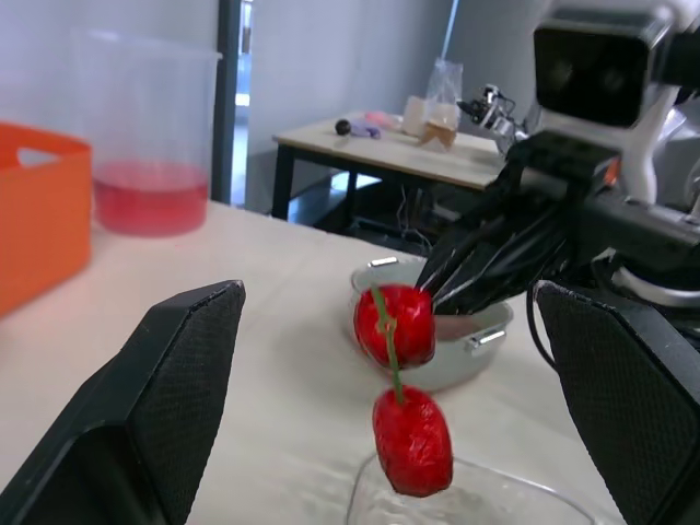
(1) What's the camera's distance to pixel column 307, row 267 (cm)?
Solution: 63.3 centimeters
(2) What's the camera's distance to pixel column 271, row 357 (cm)?
Solution: 43.9 centimeters
(3) What's the camera's distance to pixel column 470, row 278 (cm)?
Solution: 15.5 centimeters
(4) What's the camera's distance to the hanging cherry @ column 412, row 441 (cm)?
Solution: 11.0 centimeters
(5) What's the camera's distance to pixel column 640, row 420 (cm)?
Solution: 6.7 centimeters
(6) What's the camera's distance to pixel column 609, row 146 (cm)?
Solution: 16.8 centimeters
